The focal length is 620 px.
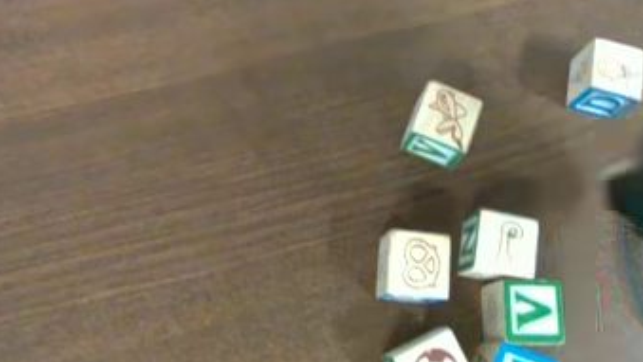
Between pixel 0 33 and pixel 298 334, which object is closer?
pixel 298 334

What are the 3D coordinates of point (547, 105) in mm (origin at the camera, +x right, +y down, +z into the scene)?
(132, -44, 352)

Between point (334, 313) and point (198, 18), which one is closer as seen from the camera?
point (334, 313)

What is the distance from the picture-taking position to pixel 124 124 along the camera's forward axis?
327mm

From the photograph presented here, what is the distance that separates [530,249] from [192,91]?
19.3 cm

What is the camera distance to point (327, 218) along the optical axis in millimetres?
323

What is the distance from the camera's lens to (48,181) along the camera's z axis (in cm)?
31.6

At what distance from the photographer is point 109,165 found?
32.1 cm

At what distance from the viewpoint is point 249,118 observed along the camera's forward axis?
0.334 meters

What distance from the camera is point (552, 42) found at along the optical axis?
1.195 feet

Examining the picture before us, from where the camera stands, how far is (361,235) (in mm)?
321

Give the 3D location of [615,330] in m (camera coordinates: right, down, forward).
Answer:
(0.157, 0.080, 0.319)

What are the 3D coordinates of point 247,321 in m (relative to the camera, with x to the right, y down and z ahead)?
(-0.036, 0.069, 0.305)

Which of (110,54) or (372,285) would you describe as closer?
(372,285)

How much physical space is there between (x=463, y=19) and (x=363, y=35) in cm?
6.2

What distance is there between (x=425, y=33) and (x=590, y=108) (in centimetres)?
10.4

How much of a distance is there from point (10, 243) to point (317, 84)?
175 mm

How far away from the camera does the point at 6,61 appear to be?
331mm

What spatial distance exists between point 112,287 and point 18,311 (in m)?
0.044

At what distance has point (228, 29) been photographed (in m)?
0.348

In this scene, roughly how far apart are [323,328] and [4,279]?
0.155m
